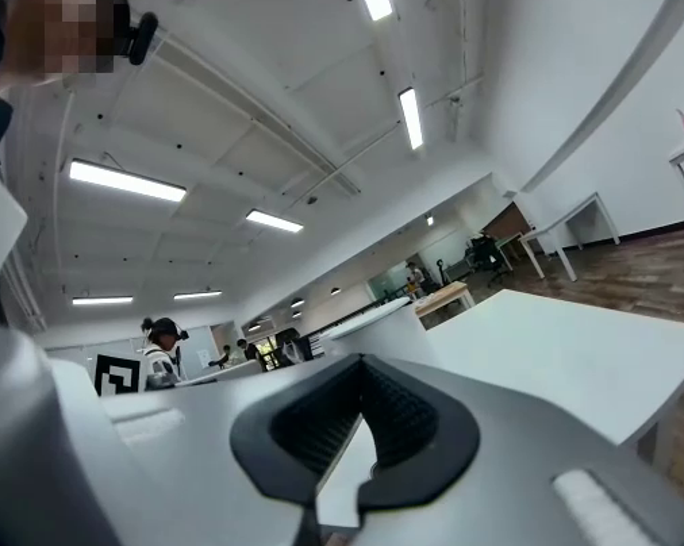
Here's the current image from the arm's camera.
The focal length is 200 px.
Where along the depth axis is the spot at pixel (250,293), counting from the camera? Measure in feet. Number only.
19.3
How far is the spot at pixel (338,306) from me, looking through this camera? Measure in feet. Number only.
18.5
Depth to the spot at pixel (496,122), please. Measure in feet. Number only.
7.1
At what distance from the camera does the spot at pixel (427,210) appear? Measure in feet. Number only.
11.9
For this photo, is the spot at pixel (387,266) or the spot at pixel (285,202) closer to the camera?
spot at pixel (285,202)
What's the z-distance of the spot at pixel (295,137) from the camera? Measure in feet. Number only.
7.7
